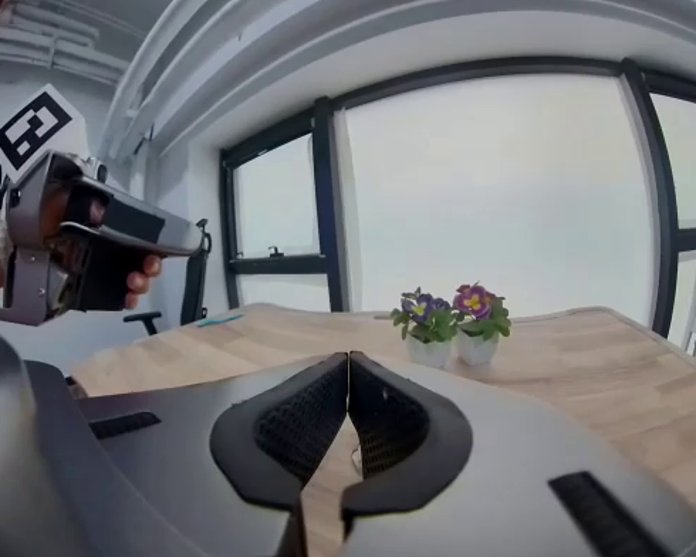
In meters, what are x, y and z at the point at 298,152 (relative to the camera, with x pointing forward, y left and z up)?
(1.089, 0.286, 0.722)

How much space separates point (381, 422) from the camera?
0.08 meters

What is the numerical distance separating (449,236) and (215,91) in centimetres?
160.2

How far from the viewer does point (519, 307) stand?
0.82 metres

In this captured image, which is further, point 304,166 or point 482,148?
point 304,166

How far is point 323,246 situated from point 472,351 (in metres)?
0.84

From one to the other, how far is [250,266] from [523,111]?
176.8 cm

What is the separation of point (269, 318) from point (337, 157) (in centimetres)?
85.6

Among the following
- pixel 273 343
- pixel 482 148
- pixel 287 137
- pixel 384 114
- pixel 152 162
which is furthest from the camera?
pixel 152 162

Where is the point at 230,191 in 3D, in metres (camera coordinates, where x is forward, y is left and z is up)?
(1.362, 0.863, 0.621)

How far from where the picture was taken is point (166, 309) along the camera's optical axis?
159.3 cm

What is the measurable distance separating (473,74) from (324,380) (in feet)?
4.12

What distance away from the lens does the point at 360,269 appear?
1126 mm

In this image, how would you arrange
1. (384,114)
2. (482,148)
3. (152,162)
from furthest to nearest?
1. (152,162)
2. (384,114)
3. (482,148)

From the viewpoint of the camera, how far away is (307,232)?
1.18 meters

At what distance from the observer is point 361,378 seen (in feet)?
0.33

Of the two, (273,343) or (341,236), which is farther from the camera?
(341,236)

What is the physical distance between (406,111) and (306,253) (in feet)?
3.06

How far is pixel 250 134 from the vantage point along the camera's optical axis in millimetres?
1175

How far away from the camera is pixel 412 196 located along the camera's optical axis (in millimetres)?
933

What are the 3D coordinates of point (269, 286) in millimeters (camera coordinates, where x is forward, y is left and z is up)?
(1367, 517, -58)

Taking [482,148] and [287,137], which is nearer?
[482,148]

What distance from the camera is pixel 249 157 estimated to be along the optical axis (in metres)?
1.23
